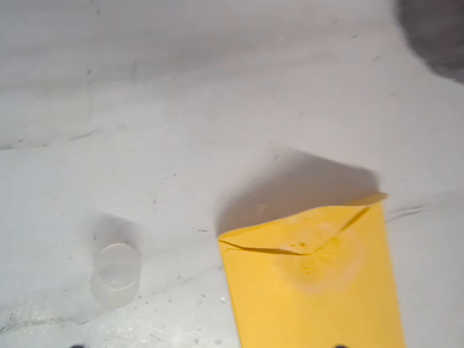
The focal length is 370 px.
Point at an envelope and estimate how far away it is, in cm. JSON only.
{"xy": [306, 265], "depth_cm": 23.4}
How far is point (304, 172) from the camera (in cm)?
23.0
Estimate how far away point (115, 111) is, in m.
0.21
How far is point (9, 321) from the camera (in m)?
0.21
